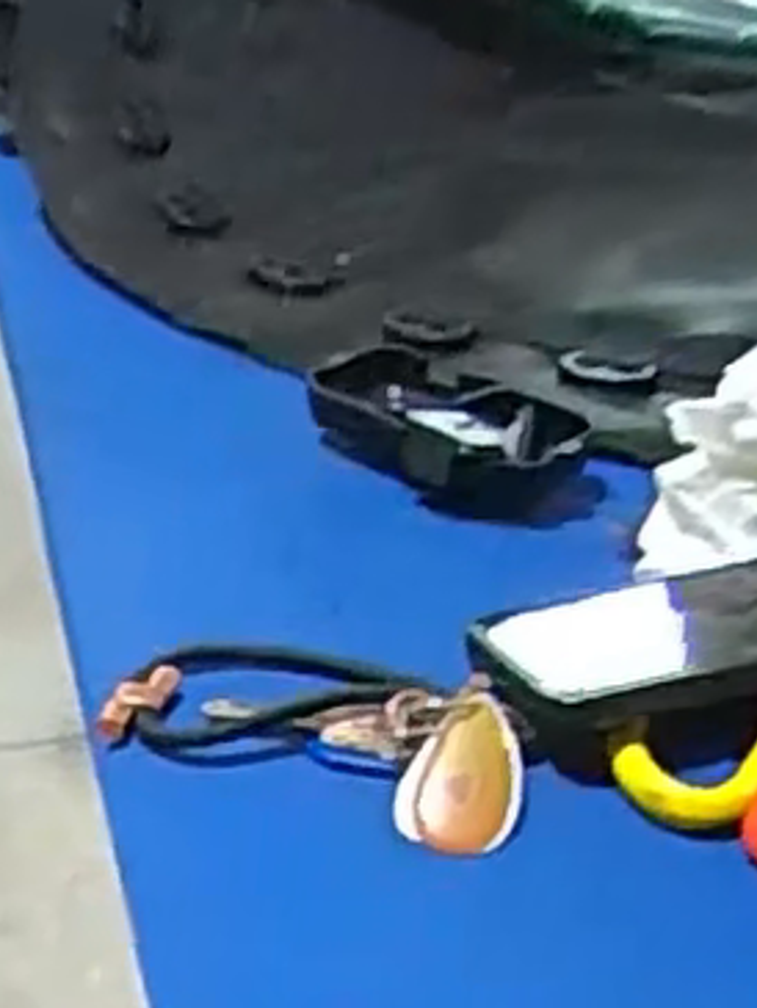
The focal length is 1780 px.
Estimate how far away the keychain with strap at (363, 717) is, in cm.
50.4
